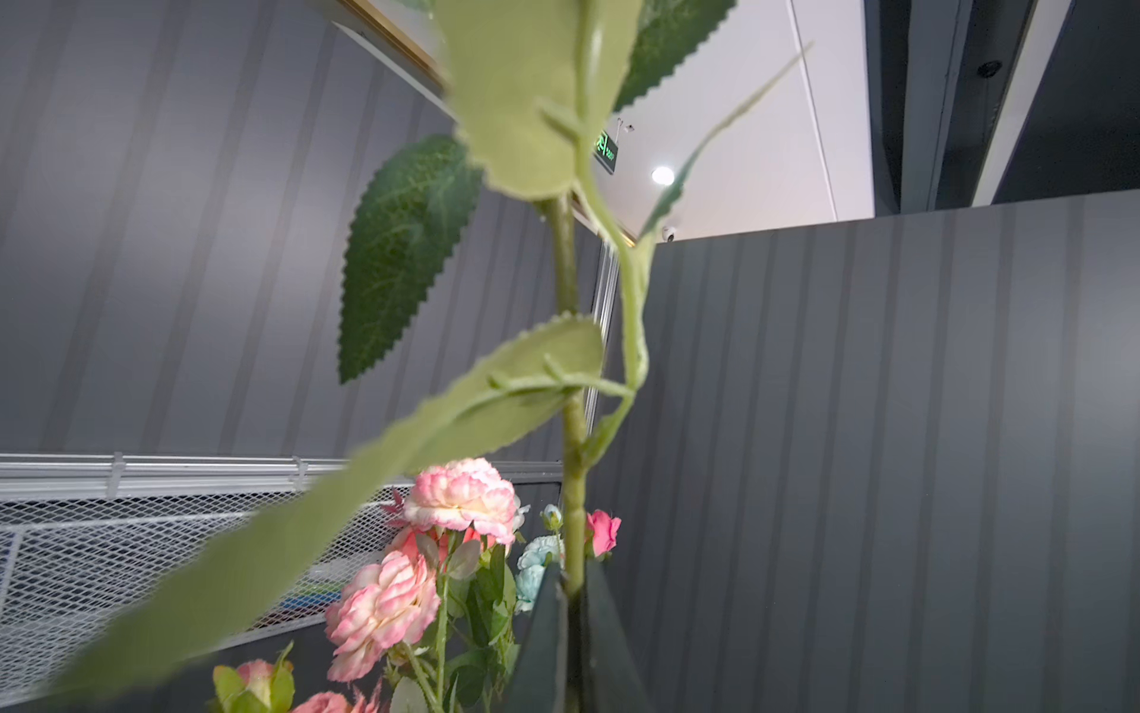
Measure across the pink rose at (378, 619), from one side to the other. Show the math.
True span ≈ 4.1 cm
Opposite edges: (353, 580), (394, 644)
Apparent span = √((394 − 353)² + (644 − 580)²) = 76 px
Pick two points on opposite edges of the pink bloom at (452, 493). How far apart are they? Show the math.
True span ≈ 7.0 cm
Opposite edges: (413, 487), (516, 505)
Apparent span = √((516 − 413)² + (505 − 487)²) = 105 px
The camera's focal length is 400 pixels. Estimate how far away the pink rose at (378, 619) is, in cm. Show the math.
Distance from the camera = focal length × true span ÷ apparent span = 400 × 4.1 ÷ 76 = 21.6 cm
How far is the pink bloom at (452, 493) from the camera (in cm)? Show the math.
Distance from the camera = focal length × true span ÷ apparent span = 400 × 7.0 ÷ 105 = 26.7 cm
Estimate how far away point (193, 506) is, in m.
0.38
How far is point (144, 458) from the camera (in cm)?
36.5
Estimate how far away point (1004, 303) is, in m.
0.52
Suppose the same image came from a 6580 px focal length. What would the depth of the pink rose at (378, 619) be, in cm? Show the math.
Distance from the camera = focal length × true span ÷ apparent span = 6580 × 4.1 ÷ 76 = 355.0 cm
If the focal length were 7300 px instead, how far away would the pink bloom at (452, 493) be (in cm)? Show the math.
Distance from the camera = focal length × true span ÷ apparent span = 7300 × 7.0 ÷ 105 = 486.7 cm
